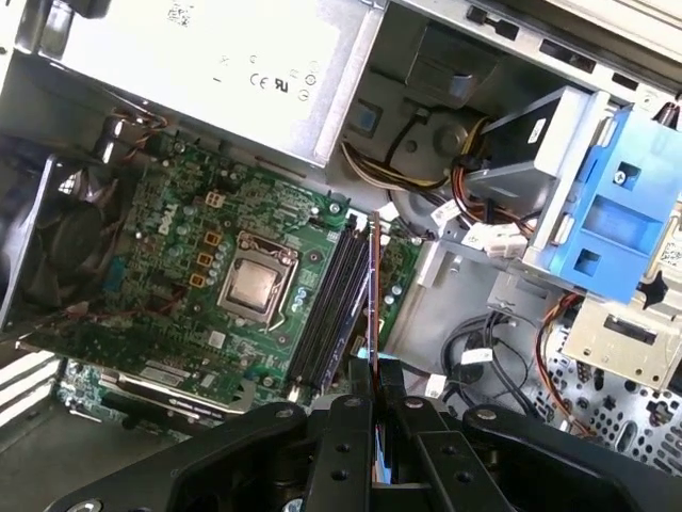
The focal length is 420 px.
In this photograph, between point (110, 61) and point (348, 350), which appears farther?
point (348, 350)

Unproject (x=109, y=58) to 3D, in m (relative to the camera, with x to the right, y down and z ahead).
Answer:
(-0.106, -0.092, 0.189)

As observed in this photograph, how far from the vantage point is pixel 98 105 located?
25.0 centimetres

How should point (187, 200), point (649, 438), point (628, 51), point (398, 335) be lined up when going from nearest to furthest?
point (628, 51) → point (649, 438) → point (187, 200) → point (398, 335)

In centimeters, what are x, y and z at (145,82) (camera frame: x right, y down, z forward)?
(-9.0, -8.1, 19.1)

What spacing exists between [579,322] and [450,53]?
0.477 ft

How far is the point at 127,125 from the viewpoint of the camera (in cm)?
27.7

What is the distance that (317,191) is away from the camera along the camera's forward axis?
1.142ft

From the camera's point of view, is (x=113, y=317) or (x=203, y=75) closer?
(x=203, y=75)

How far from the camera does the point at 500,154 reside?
9.93 inches

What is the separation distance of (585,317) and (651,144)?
3.38 inches

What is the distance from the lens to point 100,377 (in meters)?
0.34

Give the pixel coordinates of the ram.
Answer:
(374, 288)

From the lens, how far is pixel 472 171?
0.29 meters

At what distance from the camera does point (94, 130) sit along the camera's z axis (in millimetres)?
257

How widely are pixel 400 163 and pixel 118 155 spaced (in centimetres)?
21.0

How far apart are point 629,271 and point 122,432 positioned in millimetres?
387

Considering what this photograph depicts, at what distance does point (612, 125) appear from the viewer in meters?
0.20
